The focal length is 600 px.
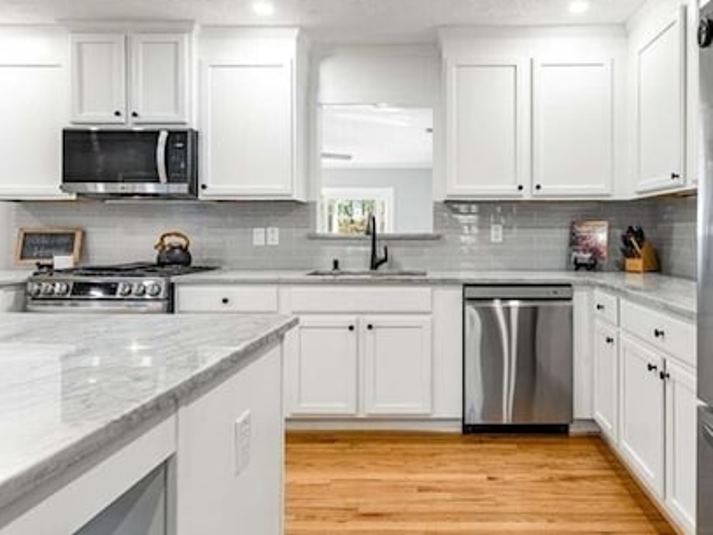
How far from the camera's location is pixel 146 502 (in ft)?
3.56

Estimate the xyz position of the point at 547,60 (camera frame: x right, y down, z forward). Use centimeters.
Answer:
(113, -122, 336)

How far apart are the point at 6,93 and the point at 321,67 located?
1857mm

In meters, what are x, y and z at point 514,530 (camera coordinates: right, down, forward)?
(0.60, 0.99, 2.25)

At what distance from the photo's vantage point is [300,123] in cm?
368

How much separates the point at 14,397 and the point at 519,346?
2.63 metres

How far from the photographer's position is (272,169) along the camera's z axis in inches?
143

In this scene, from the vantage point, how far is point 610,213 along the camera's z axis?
12.0 feet

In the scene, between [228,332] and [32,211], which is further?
[32,211]

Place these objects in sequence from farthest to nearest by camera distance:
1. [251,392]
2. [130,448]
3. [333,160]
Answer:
[333,160], [251,392], [130,448]

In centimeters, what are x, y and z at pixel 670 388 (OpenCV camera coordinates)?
(113, 44, 205)

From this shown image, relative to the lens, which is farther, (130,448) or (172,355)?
(172,355)

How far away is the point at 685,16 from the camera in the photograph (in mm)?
2423

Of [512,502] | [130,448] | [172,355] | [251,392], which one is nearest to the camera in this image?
[130,448]

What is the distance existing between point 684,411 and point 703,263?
870 mm

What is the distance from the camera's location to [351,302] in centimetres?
333

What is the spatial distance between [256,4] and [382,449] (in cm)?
245

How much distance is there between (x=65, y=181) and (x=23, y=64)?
773 mm

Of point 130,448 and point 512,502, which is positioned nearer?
point 130,448

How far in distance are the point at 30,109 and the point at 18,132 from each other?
16cm

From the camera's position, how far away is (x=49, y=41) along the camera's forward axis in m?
3.72

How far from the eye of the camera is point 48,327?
1.58 m

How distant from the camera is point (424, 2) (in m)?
3.07
